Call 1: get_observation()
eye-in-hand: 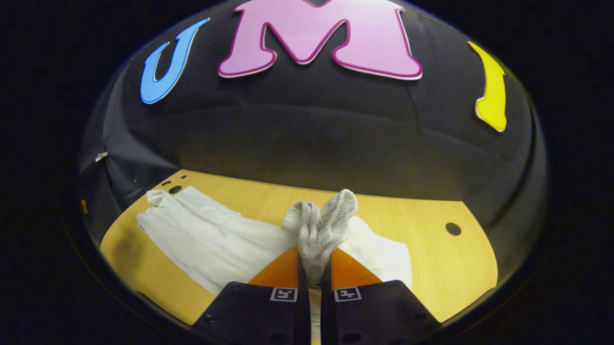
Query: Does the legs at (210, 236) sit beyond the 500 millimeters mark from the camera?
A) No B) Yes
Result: A
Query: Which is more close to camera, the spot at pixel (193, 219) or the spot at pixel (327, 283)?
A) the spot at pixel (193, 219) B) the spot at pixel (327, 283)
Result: B
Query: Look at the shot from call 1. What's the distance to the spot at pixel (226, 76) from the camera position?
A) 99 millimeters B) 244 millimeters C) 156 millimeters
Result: B
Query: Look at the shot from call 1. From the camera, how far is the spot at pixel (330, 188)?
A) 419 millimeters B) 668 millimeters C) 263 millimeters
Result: A
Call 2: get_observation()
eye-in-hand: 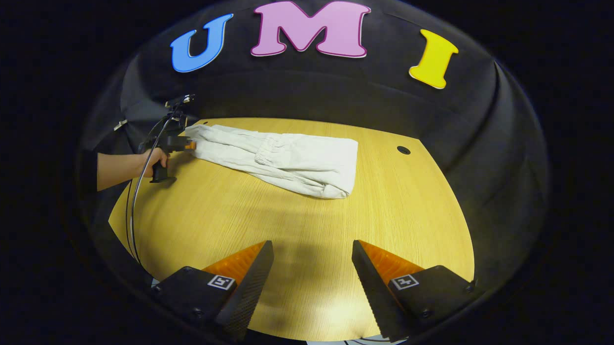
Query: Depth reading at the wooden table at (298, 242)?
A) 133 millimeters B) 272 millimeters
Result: B
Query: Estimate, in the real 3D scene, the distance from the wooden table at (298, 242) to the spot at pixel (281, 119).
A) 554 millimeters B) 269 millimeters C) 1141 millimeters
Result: A
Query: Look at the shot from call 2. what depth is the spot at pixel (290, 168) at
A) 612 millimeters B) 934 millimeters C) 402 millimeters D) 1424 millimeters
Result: C
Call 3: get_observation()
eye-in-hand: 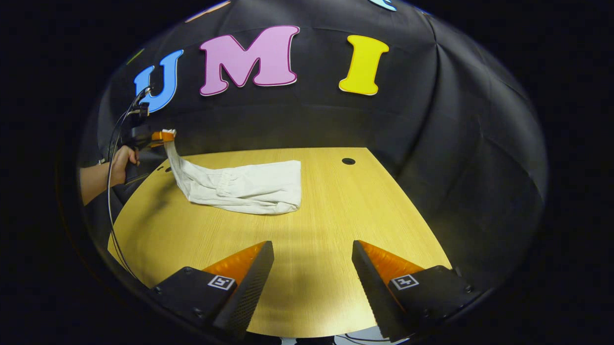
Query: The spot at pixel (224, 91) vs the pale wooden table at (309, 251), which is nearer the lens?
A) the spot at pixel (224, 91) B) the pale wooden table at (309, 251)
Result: B
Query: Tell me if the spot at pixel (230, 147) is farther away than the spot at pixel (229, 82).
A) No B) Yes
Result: B
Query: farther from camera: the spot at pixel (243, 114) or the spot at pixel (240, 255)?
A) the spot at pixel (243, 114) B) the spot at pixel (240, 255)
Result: A
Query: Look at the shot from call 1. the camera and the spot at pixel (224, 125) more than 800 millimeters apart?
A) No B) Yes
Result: A
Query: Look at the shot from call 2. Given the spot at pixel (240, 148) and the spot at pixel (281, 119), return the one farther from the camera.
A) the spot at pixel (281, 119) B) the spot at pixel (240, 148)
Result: A
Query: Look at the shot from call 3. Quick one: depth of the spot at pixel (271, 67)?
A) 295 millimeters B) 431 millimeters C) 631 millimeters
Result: B
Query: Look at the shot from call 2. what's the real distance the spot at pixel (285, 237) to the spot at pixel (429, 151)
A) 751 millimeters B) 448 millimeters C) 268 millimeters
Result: A
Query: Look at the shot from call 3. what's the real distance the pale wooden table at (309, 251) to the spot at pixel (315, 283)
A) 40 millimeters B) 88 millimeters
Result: B
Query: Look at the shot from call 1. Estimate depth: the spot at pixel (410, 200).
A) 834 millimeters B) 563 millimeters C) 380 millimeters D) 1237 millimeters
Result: C
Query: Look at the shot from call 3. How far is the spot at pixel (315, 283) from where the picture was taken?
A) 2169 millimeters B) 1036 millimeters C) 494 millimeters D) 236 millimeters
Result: D
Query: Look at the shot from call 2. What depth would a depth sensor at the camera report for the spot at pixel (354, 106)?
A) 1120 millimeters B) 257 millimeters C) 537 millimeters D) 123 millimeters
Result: C
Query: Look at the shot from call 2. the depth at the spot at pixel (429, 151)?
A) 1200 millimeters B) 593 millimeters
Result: B
